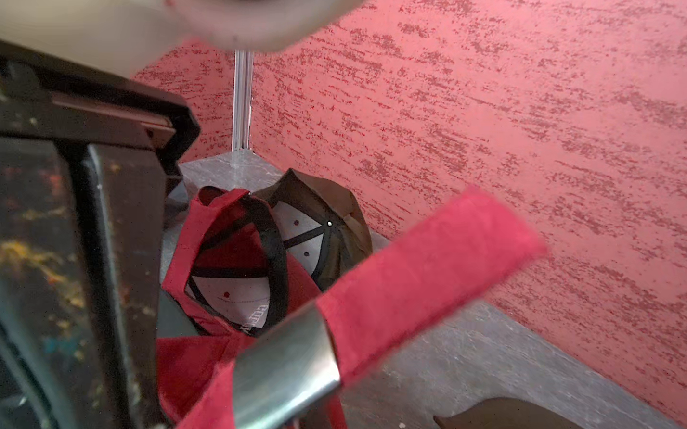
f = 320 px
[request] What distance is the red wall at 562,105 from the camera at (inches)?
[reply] 17.9in.
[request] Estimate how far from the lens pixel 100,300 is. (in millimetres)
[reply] 65mm.
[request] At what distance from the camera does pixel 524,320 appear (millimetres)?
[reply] 566mm.
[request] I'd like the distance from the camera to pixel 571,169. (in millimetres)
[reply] 469mm.
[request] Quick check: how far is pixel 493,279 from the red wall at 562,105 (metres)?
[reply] 0.485m.
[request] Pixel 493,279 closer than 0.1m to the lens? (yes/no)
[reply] Yes.
